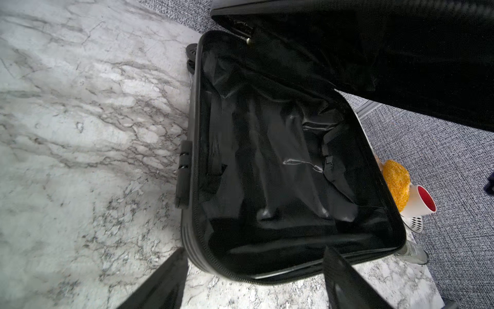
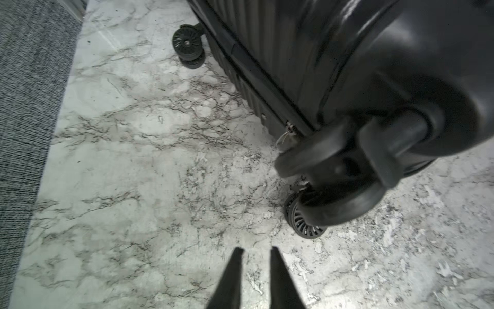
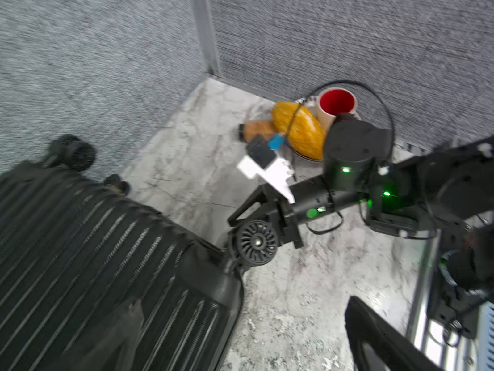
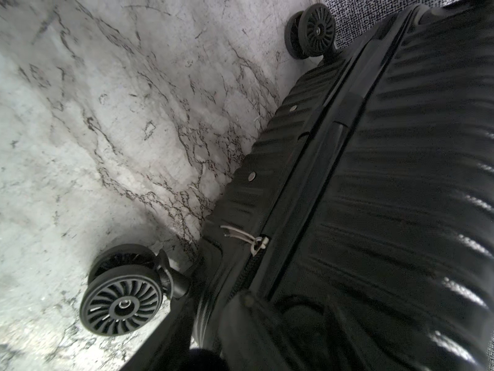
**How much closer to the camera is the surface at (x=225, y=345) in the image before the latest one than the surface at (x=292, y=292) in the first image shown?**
79 mm

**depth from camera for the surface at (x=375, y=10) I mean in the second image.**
68 mm

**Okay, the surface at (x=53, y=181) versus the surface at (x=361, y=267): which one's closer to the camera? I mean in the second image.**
the surface at (x=361, y=267)

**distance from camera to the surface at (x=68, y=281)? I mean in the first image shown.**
176 mm

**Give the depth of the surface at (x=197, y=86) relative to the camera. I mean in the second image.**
331 mm

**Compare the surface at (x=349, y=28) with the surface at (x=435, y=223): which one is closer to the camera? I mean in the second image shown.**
the surface at (x=349, y=28)

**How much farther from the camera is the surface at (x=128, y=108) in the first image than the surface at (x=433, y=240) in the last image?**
193 mm

